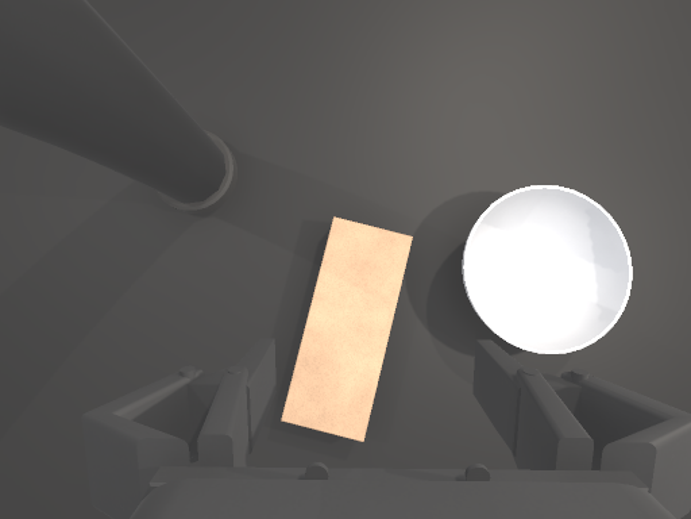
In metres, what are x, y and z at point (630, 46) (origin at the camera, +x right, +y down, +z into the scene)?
(0.331, -0.246, 0.435)

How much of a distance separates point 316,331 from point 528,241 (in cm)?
25.0

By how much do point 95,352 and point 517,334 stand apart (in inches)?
17.37

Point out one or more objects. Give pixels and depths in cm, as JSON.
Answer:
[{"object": "box", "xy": [347, 330], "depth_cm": 37.0}, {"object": "bowl", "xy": [547, 269], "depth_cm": 40.9}]

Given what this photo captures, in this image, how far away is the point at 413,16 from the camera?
435mm

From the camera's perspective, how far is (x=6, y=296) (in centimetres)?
40.5

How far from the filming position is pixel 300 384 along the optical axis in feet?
1.199

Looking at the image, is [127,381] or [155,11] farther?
[155,11]

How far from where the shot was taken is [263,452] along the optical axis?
0.395 meters

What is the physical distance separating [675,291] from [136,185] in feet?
1.987

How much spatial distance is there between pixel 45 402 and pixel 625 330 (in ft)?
2.057

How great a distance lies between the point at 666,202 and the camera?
0.420 metres

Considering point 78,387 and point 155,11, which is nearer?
point 78,387

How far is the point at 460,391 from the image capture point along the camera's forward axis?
402 millimetres

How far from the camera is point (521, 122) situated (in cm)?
42.6

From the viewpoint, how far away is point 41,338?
0.402 meters

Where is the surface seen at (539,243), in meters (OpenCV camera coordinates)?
(0.212, -0.017, 0.410)
